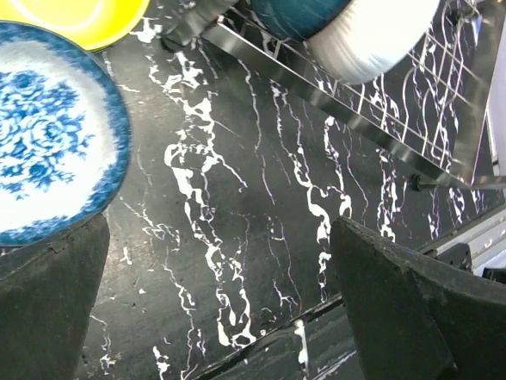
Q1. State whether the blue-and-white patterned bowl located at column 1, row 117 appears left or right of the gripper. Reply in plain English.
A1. Left.

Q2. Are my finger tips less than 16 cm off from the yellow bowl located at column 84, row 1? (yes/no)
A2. No

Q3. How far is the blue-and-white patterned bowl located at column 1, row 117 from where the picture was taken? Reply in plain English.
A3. It's 22.6 cm away.

